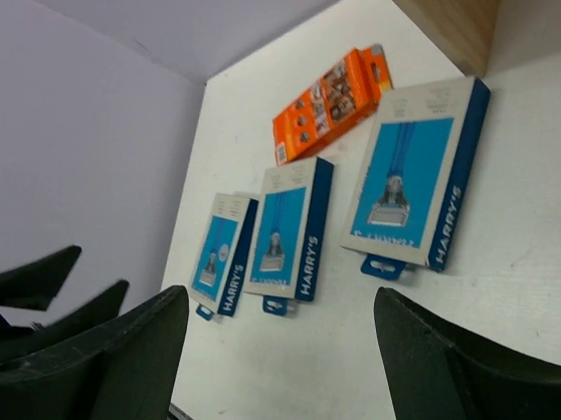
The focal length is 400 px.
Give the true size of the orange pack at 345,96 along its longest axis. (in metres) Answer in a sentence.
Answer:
Judging from the image, the orange pack at 345,96 is about 0.200 m long.
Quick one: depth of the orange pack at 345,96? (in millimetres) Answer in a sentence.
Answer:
The orange pack at 345,96 lies at roughly 518 mm from the camera.
